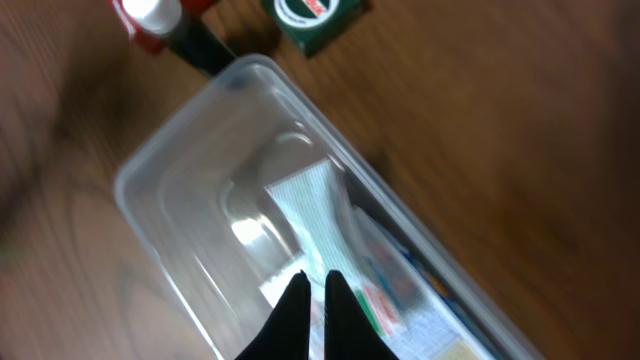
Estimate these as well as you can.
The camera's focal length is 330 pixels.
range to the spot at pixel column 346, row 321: 68 millimetres.
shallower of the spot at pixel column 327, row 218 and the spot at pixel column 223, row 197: The spot at pixel column 327, row 218.
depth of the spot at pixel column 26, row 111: 353 millimetres.
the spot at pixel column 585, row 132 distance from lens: 244 millimetres.
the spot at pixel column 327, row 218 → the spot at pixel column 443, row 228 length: 107 millimetres.
